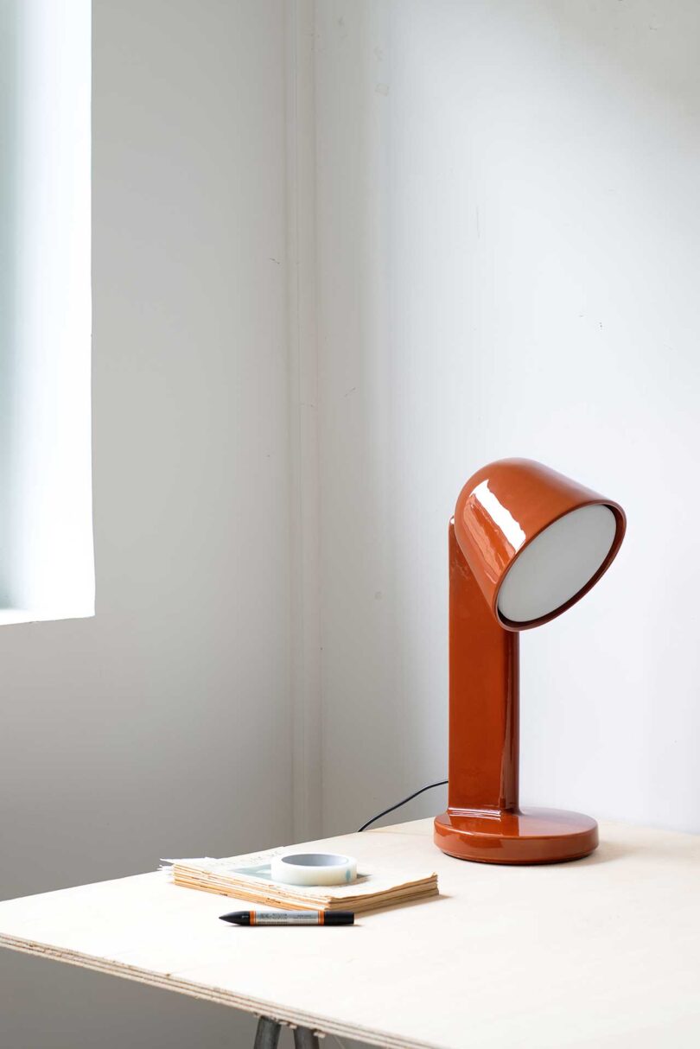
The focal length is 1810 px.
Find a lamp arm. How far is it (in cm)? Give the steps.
Location: (480, 697)
Edges: (453, 521), (488, 811)
Span in the image = sqrt((488 - 453)**2 + (811 - 521)**2) = 292 px
Physical span ~ 33.4 cm
Depth = focal length * physical span / span in the image = 1810 * 33.4 / 292 = 207.0 cm
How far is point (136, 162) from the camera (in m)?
2.387
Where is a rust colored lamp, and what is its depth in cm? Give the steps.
Location: (488, 613)
Edges: (491, 862), (529, 460)
Span in the image = sqrt((529 - 491)**2 + (862 - 460)**2) = 404 px
Physical span ~ 43.9 cm
Depth = focal length * physical span / span in the image = 1810 * 43.9 / 404 = 196.7 cm
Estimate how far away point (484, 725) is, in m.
2.064
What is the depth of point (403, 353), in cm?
250.3
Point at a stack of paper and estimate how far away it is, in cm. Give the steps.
Location: (302, 897)
Edges: (164, 867), (436, 893)
Span in the image = sqrt((436 - 164)**2 + (893 - 867)**2) = 273 px
Physical span ~ 27.7 cm
Depth = focal length * physical span / span in the image = 1810 * 27.7 / 273 = 183.7 cm
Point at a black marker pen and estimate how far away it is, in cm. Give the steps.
Location: (289, 918)
Edges: (220, 917), (353, 918)
Span in the image = sqrt((353 - 220)**2 + (918 - 917)**2) = 133 px
Physical span ~ 12.8 cm
Depth = focal length * physical span / span in the image = 1810 * 12.8 / 133 = 174.2 cm
